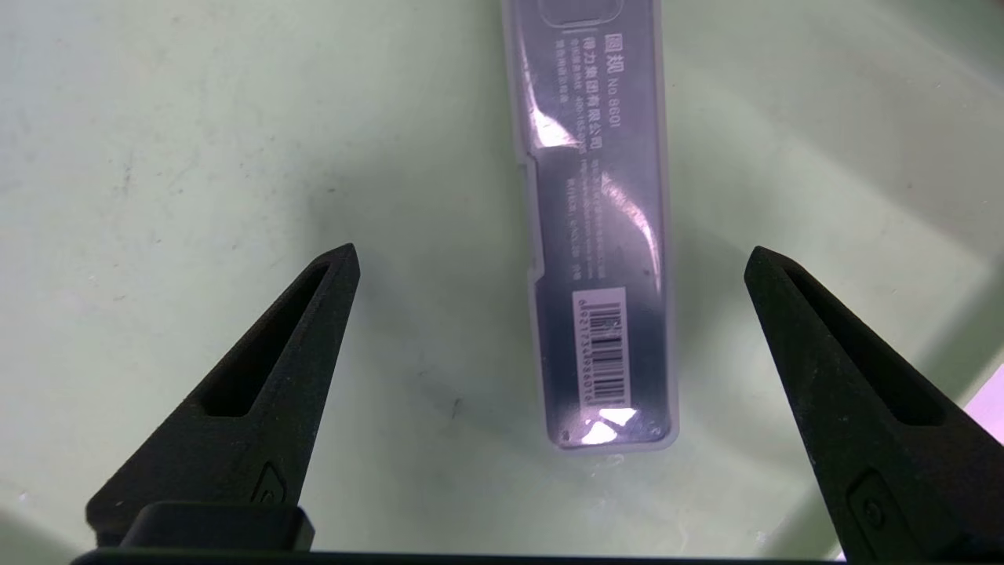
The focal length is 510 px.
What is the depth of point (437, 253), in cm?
13.9
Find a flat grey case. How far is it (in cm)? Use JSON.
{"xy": [599, 196], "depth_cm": 12.1}
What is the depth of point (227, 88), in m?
0.134
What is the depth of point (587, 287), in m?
0.125
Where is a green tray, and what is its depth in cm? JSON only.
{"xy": [196, 155], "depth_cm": 13.8}
